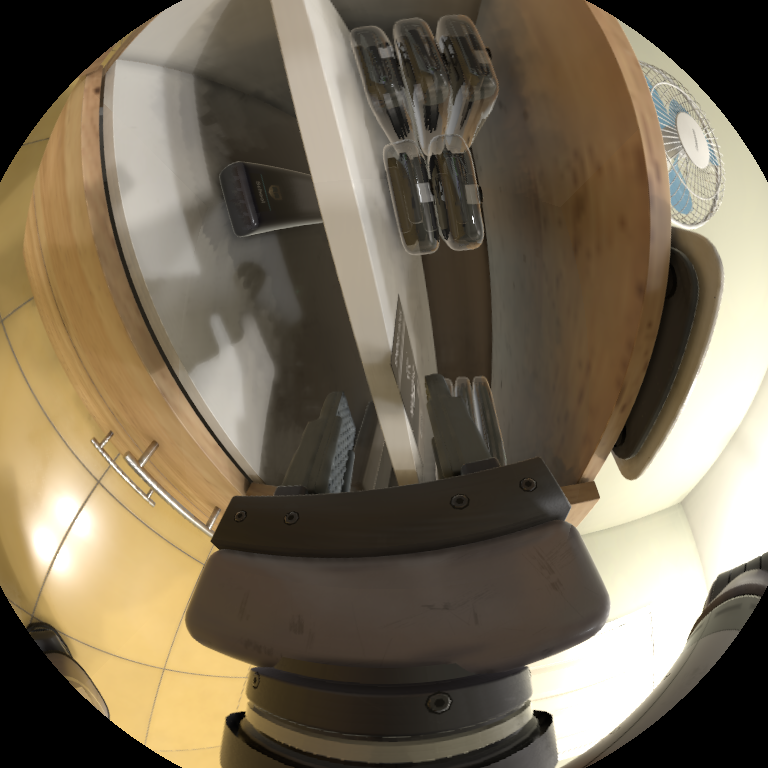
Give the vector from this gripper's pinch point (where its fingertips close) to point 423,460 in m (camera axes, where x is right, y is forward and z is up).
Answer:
(0.034, 0.080, -0.059)

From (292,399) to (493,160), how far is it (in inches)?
16.30

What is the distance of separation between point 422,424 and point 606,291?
0.19 metres

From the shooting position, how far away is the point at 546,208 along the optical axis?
156 millimetres

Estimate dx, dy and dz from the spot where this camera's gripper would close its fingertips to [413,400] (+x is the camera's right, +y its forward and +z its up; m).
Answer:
(0.020, 0.043, -0.001)

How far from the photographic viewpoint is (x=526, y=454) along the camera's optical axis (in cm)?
31.6

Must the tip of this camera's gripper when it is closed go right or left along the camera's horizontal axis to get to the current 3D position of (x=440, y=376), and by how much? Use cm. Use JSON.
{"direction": "right", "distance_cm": 2.8}

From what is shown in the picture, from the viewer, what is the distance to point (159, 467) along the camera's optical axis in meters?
0.26

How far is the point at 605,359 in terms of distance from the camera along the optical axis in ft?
0.40

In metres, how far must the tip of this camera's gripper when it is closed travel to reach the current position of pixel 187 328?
0.16

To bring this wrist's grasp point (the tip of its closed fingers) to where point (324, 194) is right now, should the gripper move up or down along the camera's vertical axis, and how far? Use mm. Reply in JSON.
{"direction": "up", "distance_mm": 94}

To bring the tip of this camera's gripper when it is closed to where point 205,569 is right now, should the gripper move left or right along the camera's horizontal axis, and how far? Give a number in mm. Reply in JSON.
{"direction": "left", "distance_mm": 48}

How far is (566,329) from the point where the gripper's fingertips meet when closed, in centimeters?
16.0

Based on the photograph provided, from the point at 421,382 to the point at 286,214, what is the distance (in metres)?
0.23

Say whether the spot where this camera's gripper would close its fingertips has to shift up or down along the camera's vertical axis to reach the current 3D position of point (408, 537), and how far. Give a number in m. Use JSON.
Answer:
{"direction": "down", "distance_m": 0.022}

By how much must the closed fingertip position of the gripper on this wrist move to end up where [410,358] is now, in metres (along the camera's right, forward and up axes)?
(0.017, 0.040, 0.030)

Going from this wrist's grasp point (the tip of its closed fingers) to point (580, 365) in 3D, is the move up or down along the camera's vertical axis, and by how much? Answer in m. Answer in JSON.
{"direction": "up", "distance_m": 0.025}

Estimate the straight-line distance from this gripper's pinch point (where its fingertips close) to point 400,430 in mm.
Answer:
25

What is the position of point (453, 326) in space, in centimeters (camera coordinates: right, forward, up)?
(15.0, 54.2, 12.4)

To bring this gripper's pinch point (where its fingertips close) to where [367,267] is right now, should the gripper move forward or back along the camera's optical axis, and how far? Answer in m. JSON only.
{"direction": "back", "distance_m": 0.043}
